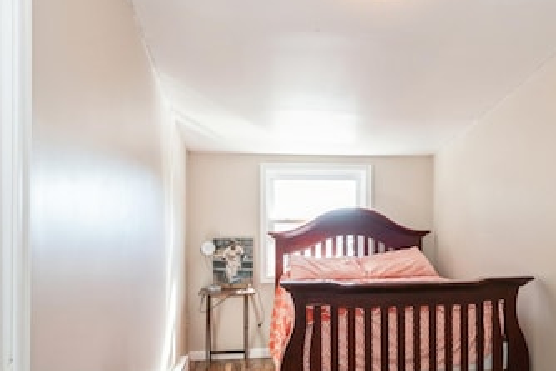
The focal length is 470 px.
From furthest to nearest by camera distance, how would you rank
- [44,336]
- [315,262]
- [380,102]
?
[315,262] > [380,102] > [44,336]

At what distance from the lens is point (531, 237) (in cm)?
275

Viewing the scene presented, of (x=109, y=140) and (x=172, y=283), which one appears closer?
(x=109, y=140)

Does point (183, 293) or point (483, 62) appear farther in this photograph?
point (183, 293)

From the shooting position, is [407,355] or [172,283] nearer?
[407,355]

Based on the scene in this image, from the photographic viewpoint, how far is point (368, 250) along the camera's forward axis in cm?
452

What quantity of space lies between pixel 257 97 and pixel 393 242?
83.3 inches

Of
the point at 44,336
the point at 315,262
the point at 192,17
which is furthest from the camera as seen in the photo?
the point at 315,262

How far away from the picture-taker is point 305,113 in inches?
142

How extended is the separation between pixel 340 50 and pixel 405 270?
218cm

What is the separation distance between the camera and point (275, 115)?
3.65 meters

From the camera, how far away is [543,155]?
2666 mm

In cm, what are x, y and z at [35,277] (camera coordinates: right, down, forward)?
(-61, 24, 128)

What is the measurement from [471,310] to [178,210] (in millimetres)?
2488

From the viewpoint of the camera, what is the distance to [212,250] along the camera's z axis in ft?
15.0

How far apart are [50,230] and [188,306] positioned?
10.9 feet

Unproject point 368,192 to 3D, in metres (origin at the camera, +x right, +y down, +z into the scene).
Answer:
(0.96, 0.07, 4.75)

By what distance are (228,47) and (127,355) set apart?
1.69m

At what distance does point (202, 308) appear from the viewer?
4563 millimetres

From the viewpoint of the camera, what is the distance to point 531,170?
9.15ft

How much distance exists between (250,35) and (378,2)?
2.34 ft

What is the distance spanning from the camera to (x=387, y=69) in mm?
2896

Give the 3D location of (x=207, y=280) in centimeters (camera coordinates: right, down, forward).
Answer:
(-67, 95, 468)
